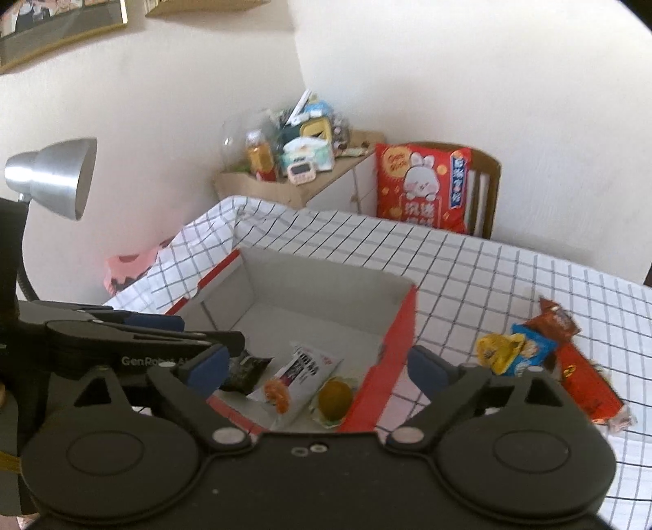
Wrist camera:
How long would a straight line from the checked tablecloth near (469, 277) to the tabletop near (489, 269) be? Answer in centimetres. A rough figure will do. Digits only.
5
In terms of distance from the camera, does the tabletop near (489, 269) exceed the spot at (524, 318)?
Yes.
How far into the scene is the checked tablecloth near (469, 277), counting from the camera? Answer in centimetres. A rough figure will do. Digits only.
47
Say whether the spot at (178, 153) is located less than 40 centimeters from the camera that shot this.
No.
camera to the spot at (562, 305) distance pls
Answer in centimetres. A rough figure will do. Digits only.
37
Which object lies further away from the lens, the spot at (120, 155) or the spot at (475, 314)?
spot at (120, 155)
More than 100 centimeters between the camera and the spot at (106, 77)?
No.
